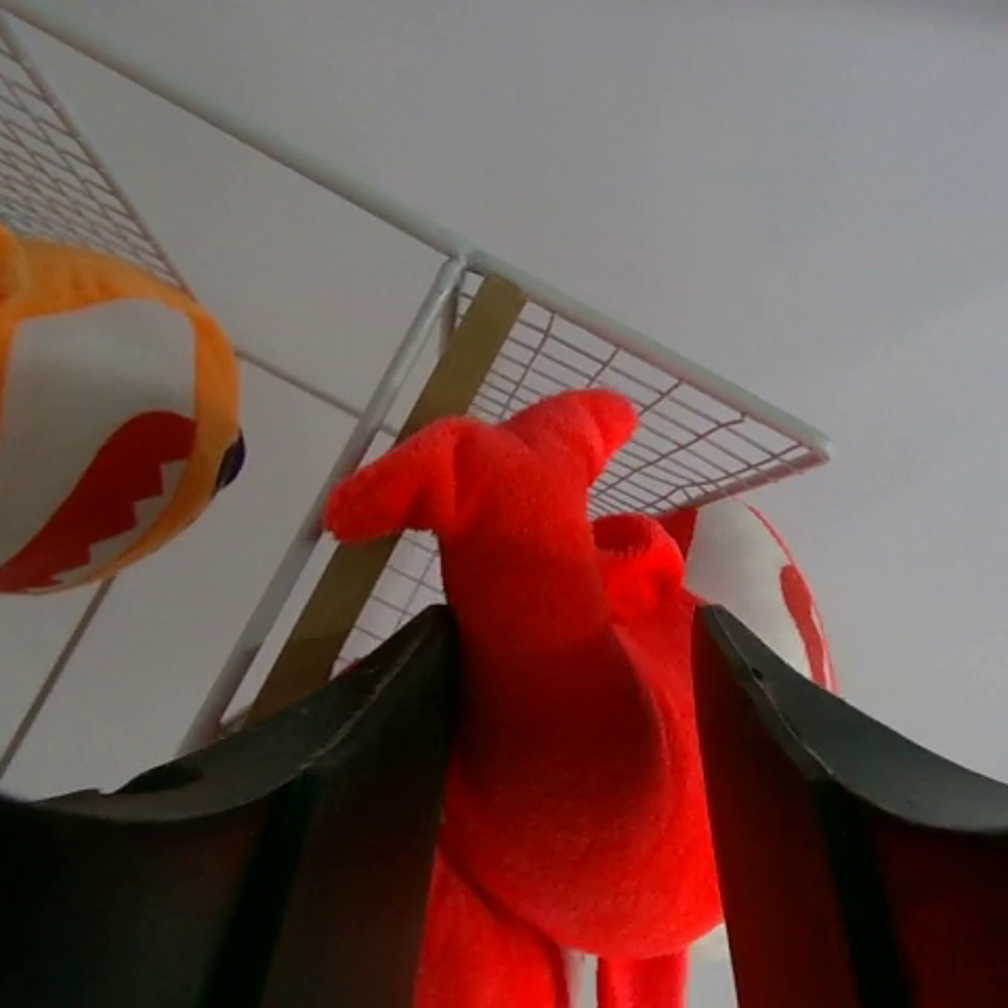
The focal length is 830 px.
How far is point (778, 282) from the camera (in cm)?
54.5
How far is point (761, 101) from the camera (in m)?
0.539
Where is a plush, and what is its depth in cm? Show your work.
Location: (78, 379)
Endpoints: (82, 250), (82, 582)
Size in the image = 582 - 250 = 332 px
Actual size ≈ 9.0 cm
Distance from the camera = focal length * actual size / size in the image = 830 * 9.0 / 332 = 22.5 cm
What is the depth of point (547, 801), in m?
0.130
